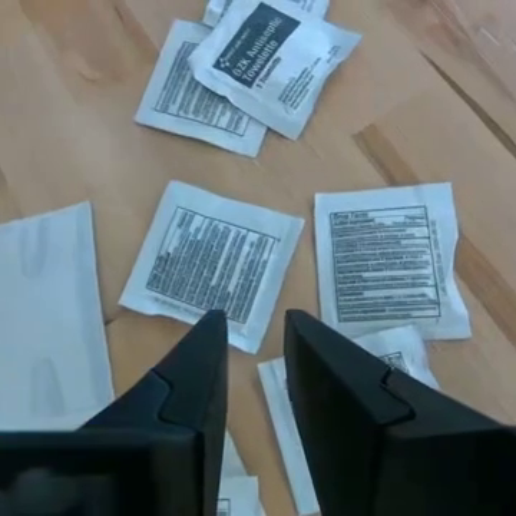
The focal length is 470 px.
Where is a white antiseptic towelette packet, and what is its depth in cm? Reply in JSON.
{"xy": [387, 231], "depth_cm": 16.9}
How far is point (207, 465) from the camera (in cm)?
6.9
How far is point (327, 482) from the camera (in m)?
0.08
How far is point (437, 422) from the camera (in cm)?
6.0
